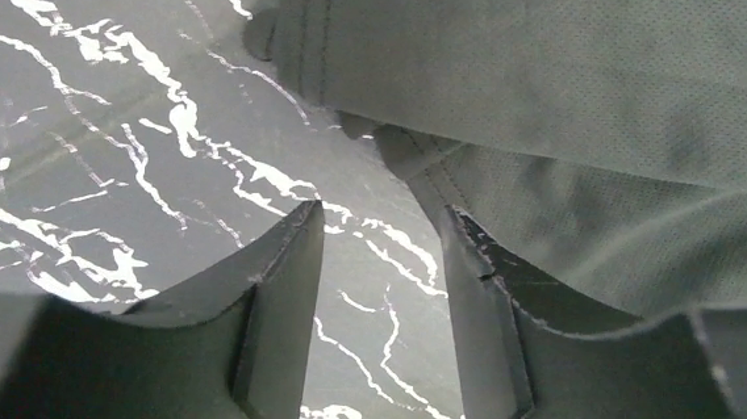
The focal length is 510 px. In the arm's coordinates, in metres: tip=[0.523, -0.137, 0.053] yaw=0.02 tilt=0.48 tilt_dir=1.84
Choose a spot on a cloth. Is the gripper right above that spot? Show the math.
Cloth: at (575, 63)
Spot straight below the gripper: (396, 164)
Gap right in the image ≈ 0.054 m
Gap up in the image ≈ 0.041 m
Image right, in the arm's axes = (cos(yaw), sin(yaw)) = (cos(0.02), sin(0.02)) = (1.000, 0.020)
Image up, in the arm's axes = (-sin(yaw), cos(yaw)) = (-0.020, 1.000)
Move = gap right × image right + gap up × image up = 0.054 × (1.000, 0.020) + 0.041 × (-0.020, 1.000) = (0.053, 0.042) m
New position = tip + move = (0.523, -0.137) + (0.053, 0.042) = (0.576, -0.095) m
Distance to move = √(0.053² + 0.042²) = 0.068 m
Lined up (within 0.02 m)? 0.068 ≥ 0.02, so no
